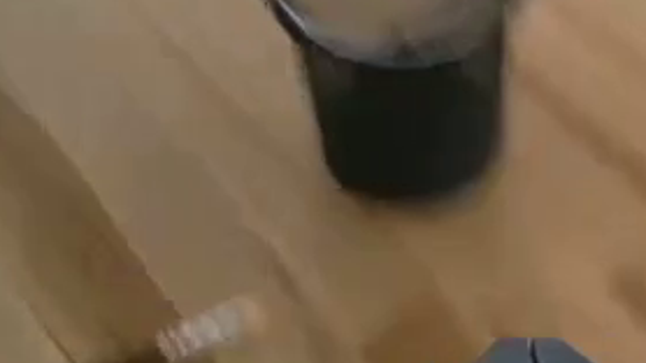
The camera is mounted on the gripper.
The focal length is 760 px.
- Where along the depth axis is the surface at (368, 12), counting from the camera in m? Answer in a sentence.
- It's about 0.271 metres away.
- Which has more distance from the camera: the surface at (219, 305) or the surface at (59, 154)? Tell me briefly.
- Looks like the surface at (59, 154).
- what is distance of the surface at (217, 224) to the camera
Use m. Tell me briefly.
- 0.326 metres.
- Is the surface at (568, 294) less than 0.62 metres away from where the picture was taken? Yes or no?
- yes
